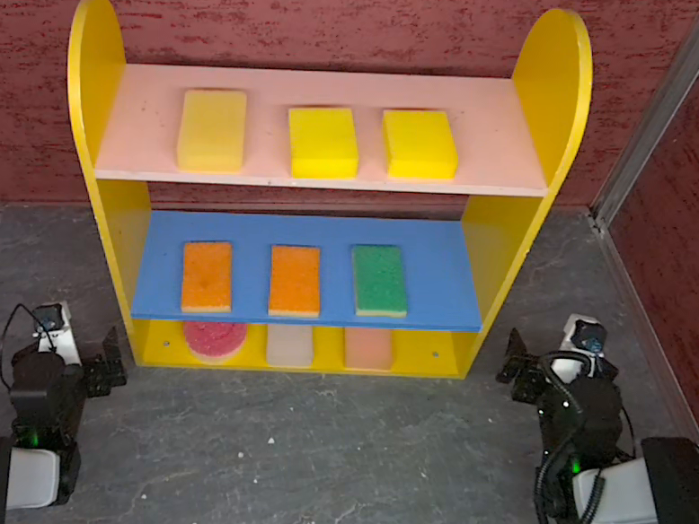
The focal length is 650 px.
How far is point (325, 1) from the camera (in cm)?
94.1
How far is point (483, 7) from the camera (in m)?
0.958
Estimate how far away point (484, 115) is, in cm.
77.4
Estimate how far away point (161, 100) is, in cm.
77.7
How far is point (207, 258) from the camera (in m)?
0.945
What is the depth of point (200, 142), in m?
0.698
